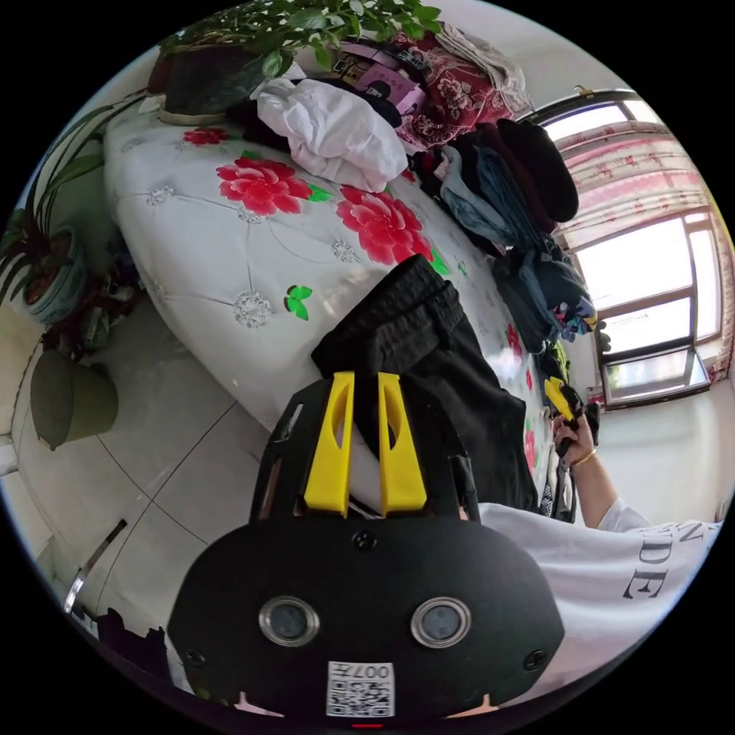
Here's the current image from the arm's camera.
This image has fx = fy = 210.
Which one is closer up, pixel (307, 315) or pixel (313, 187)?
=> Going with pixel (307, 315).
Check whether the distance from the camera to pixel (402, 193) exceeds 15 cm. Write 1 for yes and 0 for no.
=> 1
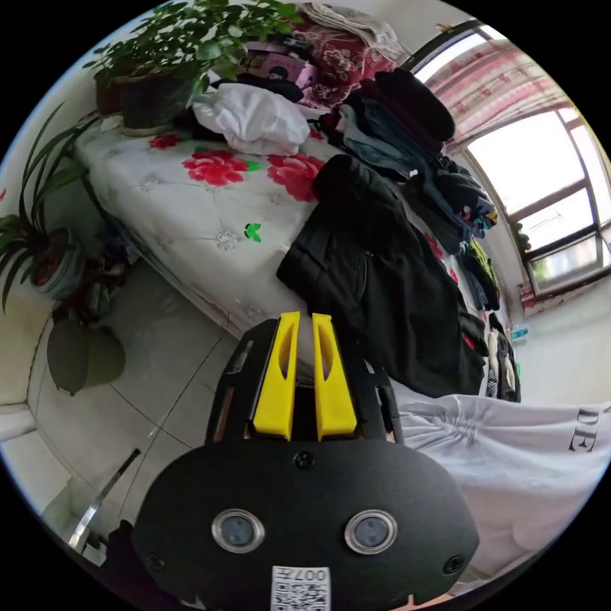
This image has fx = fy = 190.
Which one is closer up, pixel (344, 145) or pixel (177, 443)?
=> Going with pixel (344, 145).
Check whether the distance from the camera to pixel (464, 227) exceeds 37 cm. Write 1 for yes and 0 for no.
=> 1
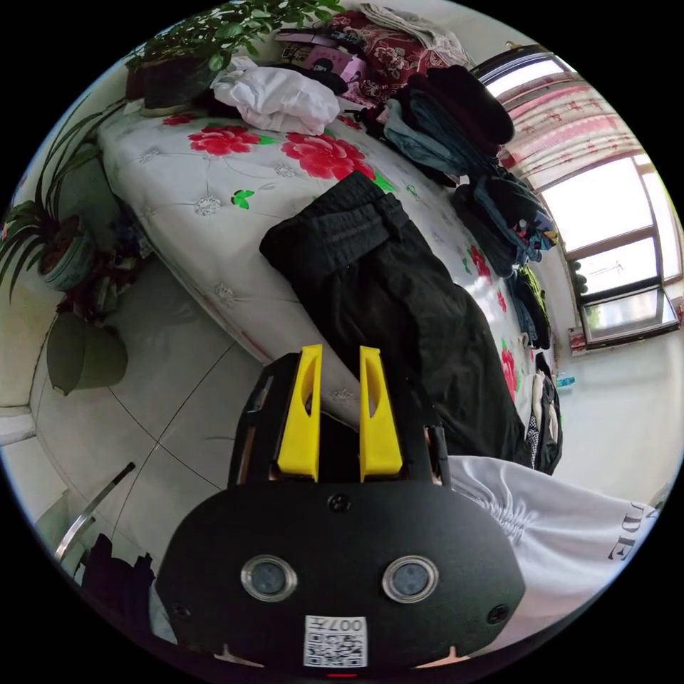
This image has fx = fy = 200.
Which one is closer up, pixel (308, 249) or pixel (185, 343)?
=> Going with pixel (308, 249).
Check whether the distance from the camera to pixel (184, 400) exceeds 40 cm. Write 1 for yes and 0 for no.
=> 1
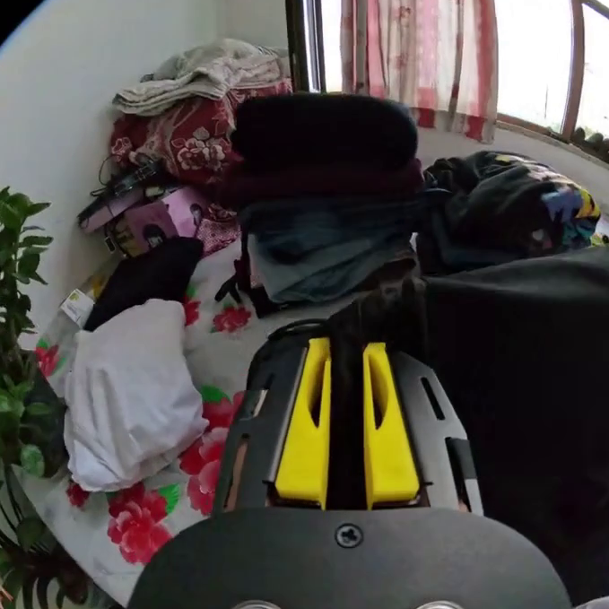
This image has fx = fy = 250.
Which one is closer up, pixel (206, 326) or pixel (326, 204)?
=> Going with pixel (326, 204).
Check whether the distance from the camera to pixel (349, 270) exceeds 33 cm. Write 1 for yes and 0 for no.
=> 1
